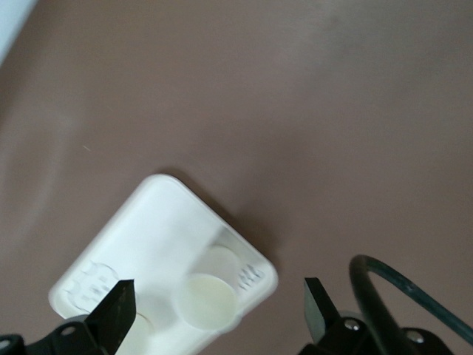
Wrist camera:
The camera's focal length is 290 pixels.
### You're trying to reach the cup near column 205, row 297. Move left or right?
left

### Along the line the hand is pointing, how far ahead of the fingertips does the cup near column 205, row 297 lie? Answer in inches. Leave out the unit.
5.8

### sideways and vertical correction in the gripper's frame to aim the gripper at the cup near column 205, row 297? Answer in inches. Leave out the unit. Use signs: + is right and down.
[-0.9, 3.6]

